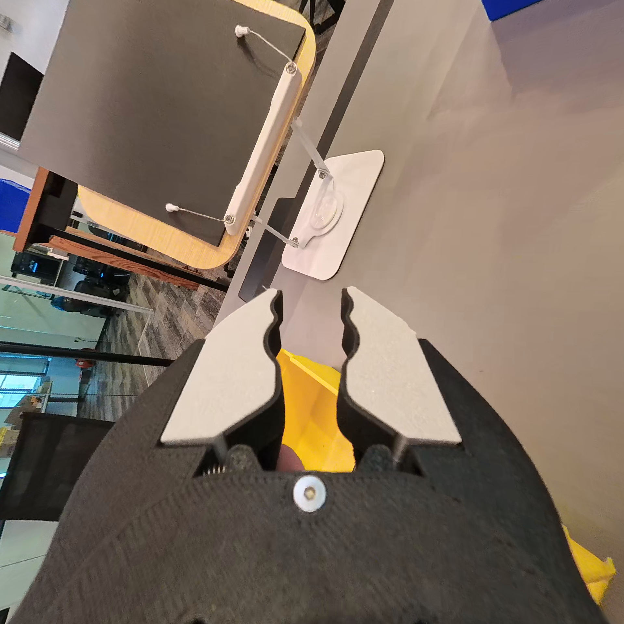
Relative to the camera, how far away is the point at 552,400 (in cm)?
21.5

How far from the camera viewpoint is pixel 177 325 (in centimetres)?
294.4

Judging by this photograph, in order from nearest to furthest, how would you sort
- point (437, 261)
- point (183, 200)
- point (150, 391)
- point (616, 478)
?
point (150, 391), point (616, 478), point (437, 261), point (183, 200)

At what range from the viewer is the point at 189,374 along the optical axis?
7.9 centimetres

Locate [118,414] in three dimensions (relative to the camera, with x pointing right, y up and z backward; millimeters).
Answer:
(-2758, -1454, -3724)

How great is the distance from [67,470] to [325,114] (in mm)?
1353

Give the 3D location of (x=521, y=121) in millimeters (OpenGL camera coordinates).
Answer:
(227, 206, -283)

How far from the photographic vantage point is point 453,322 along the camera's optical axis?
0.282 metres

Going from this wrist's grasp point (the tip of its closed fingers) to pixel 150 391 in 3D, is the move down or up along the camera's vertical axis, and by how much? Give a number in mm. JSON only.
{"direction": "down", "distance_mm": 33}

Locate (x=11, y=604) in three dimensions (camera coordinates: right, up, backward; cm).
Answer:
(-348.0, -338.6, -303.5)

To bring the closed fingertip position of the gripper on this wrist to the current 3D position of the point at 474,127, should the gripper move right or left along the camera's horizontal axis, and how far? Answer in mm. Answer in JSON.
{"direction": "right", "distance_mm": 198}

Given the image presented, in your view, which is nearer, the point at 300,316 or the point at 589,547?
the point at 589,547

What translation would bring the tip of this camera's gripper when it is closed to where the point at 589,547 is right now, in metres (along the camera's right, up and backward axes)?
(0.195, -0.176, -0.041)

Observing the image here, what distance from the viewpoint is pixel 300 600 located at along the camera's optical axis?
3.8 centimetres

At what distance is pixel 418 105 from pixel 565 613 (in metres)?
0.510

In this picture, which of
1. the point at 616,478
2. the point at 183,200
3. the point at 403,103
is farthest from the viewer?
the point at 403,103

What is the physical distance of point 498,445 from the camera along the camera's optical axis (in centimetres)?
6.1

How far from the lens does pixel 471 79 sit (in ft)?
1.104

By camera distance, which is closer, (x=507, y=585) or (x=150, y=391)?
(x=507, y=585)

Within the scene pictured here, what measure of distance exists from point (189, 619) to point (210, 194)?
1.249 feet

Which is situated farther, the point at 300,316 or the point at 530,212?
the point at 300,316

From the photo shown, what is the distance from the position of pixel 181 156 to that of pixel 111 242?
2.512 metres

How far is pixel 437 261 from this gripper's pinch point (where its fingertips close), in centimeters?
23.0

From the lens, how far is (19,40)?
107.73 inches

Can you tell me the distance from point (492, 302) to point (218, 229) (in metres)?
0.329

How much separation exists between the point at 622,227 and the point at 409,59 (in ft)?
1.354

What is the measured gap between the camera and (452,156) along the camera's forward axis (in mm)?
331
